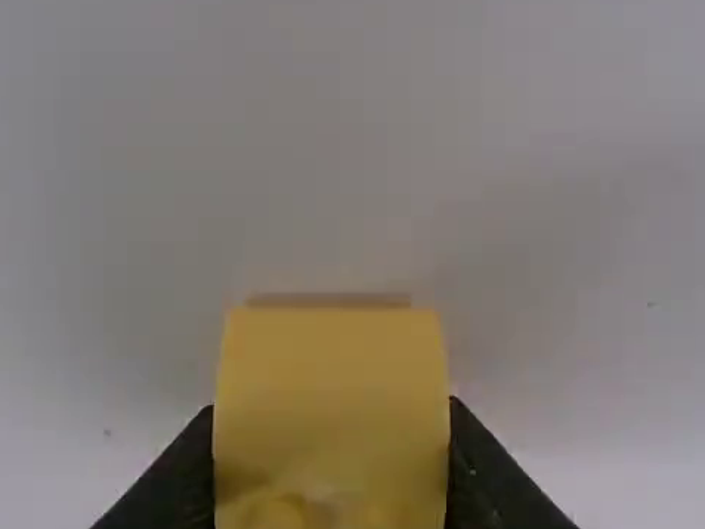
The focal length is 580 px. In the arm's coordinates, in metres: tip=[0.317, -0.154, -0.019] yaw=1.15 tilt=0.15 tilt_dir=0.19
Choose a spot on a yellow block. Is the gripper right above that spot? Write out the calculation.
Yellow block: pixel (331, 380)
Going straight down, the gripper lands at: (331, 432)
Error right in the picture ~ -0.001 m
Error up in the picture ~ 0.020 m
Picture right, in the arm's axes = (cos(yaw), sin(yaw)) = (cos(1.15), sin(1.15)) = (0.408, 0.913)
Picture up, in the arm's axes = (-sin(yaw), cos(yaw)) = (-0.913, 0.408)
Move = error right * picture right + error up * picture up = -0.001 * (0.408, 0.913) + 0.020 * (-0.913, 0.408) = (-0.019, 0.007) m
Goal = tip + move = (0.317, -0.154) + (-0.019, 0.007) = (0.298, -0.147) m
Distance to move = sqrt((-0.019)**2 + 0.007**2) = 0.02025 m
Lined up (within 0.02 m)? 0.02025 >= 0.02, so no
